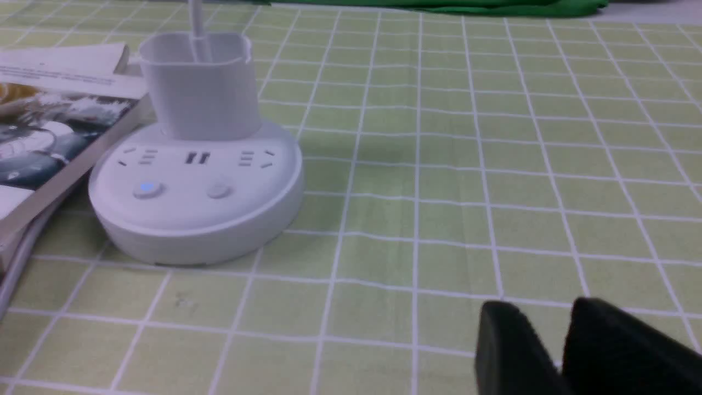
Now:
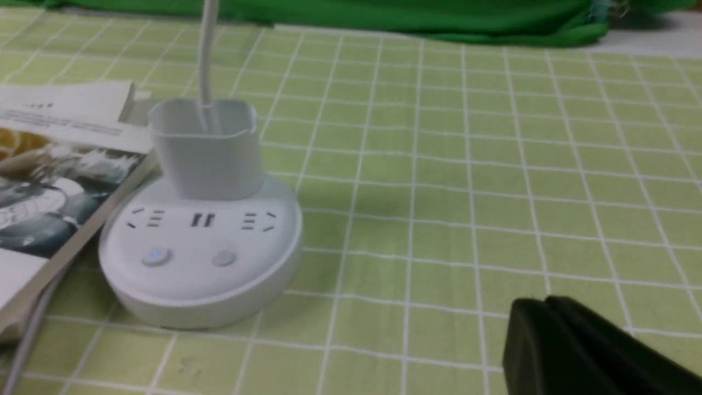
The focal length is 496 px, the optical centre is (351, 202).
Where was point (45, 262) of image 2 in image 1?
[30, 193]
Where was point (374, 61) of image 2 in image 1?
[373, 30]
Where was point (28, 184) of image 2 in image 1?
[15, 127]
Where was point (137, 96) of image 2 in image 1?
[131, 60]
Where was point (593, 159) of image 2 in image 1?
[603, 109]
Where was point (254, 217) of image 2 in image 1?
[252, 155]
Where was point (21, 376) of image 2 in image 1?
[5, 311]
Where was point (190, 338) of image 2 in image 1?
[184, 274]
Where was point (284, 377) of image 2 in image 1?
[286, 308]
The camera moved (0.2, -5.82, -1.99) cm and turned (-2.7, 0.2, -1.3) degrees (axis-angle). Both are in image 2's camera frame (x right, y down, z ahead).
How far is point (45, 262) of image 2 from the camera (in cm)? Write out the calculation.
Match in image 1: (30, 193)
Lens distortion: small
Without the rotation = (30, 193) rotated by (2.7, -0.2, 1.3) degrees = (27, 162)
Parallax in y = 162 − 262 = -100 px
Pixels from centre = 162 − 202 = -40 px
Depth = (focal length × move down − pixels from centre × move ahead) ÷ parallax = (496 × (-5.82) − (-40) × (-1.99)) ÷ (-100) = (-2886.72 − 79.6) ÷ (-100) = -2966.32 ÷ (-100) = 29.7 cm
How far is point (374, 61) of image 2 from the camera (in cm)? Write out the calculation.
Match in image 1: (373, 30)
Lens distortion: small
Without the rotation = (373, 30) rotated by (2.7, -0.2, 1.3) degrees = (376, 4)
Parallax in y = 4 − 61 = -57 px
Pixels from centre = 4 − 202 = -198 px
Depth = (focal length × move down − pixels from centre × move ahead) ÷ parallax = (496 × (-5.82) − (-198) × (-1.99)) ÷ (-57) = (-2886.72 − 394.02) ÷ (-57) = -3280.74 ÷ (-57) = 57.6 cm
